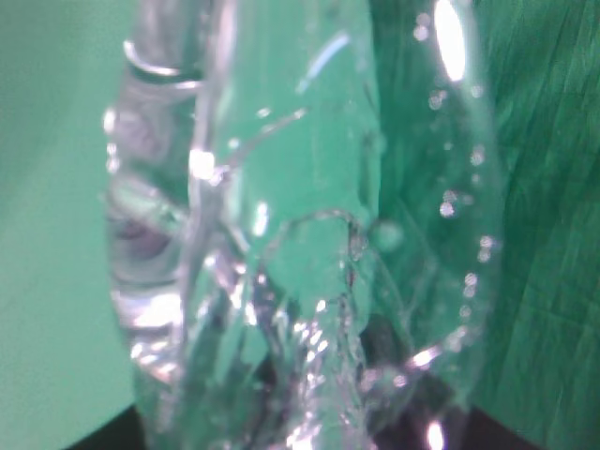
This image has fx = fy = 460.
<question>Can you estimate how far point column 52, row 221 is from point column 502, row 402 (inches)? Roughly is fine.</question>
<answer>My estimate is 14 inches.</answer>
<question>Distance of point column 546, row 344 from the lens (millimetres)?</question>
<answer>Approximately 375 millimetres.</answer>
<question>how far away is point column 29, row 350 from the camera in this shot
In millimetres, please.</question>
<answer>Point column 29, row 350 sits about 207 millimetres away.</answer>
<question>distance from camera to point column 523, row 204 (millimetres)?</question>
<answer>It's roughly 381 millimetres from the lens.</answer>
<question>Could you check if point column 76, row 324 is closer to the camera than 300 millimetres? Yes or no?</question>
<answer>yes</answer>
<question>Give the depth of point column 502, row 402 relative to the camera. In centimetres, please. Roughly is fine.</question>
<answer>Estimated at 39 centimetres.</answer>
